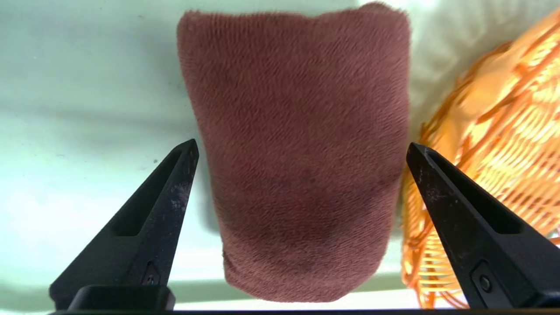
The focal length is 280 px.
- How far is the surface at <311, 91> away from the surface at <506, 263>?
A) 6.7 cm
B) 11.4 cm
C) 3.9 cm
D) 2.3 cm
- A)
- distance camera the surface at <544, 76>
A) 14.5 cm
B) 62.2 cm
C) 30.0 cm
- A)
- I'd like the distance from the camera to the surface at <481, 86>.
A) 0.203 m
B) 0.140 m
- B)
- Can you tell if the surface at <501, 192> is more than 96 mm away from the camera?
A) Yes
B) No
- A)
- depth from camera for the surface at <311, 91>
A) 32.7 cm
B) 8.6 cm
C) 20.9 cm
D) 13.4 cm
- B)
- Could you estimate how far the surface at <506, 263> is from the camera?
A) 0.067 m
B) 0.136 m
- A)
